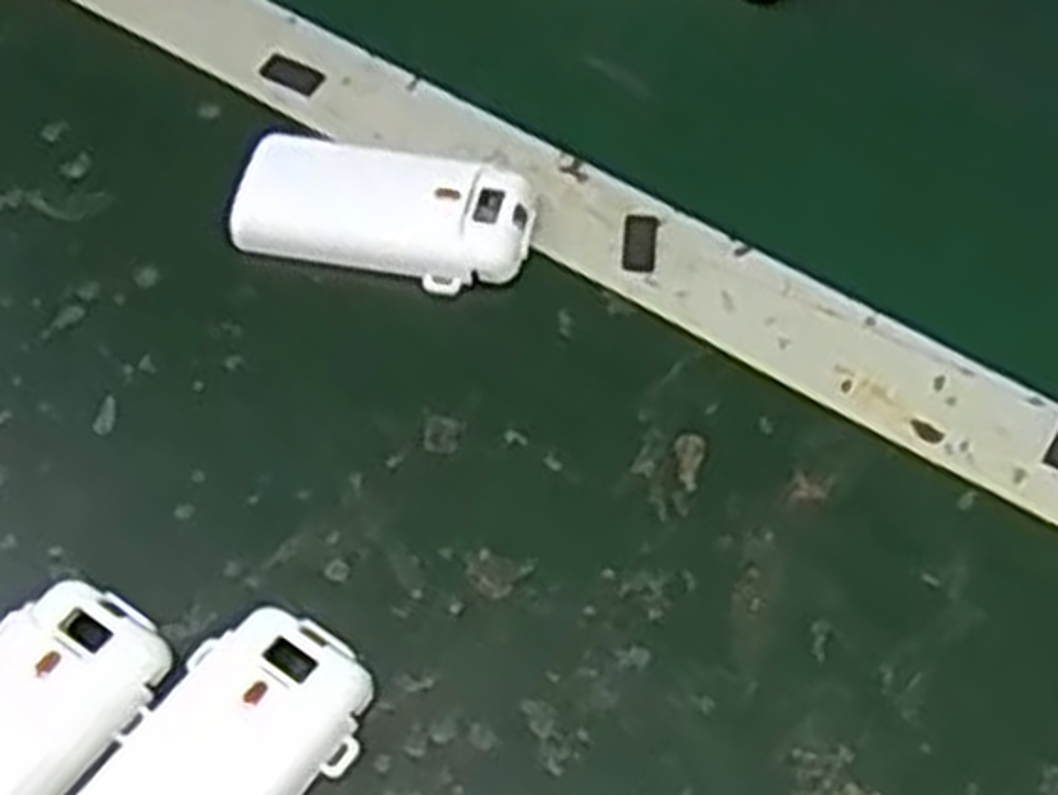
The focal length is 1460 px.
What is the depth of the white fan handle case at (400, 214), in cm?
46.9
